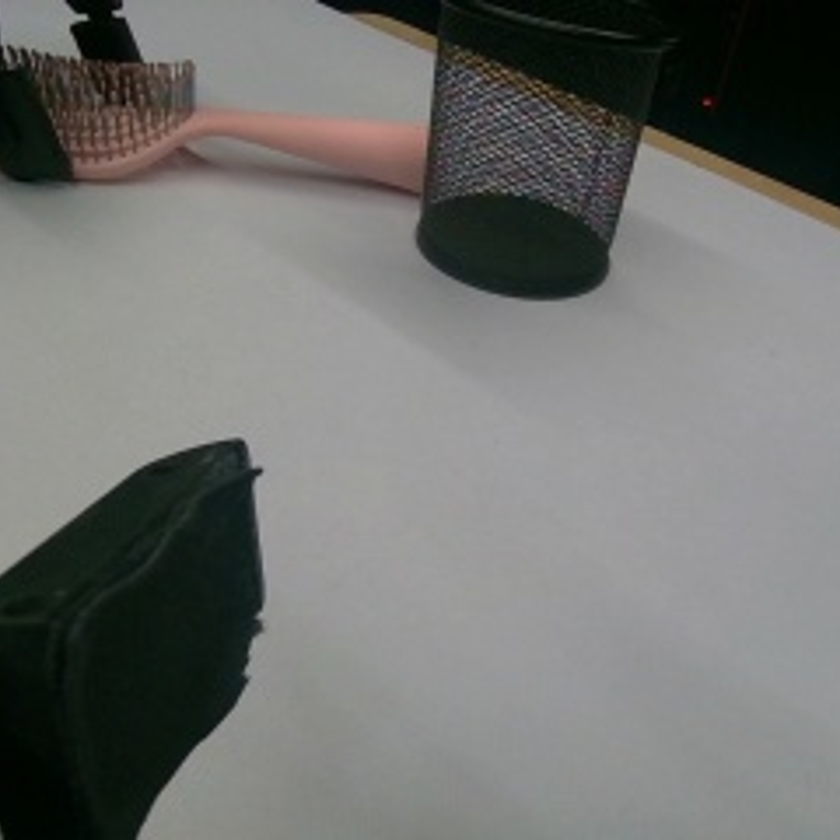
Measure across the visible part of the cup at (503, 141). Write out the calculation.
Real span ≈ 7.9 cm
Edge pixels: (427, 133), (636, 155)
Span in the image = √((636 − 427)² + (155 − 133)²) = 210 px
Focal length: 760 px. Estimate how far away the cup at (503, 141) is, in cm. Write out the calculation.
Distance = focal length × real span / span in the image = 760 × 7.9 / 210 = 28.6 cm
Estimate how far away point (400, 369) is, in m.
0.247
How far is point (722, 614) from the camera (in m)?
0.193
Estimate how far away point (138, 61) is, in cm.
34.6
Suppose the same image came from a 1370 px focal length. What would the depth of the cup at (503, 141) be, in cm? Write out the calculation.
Distance = focal length × real span / span in the image = 1370 × 7.9 / 210 = 51.5 cm
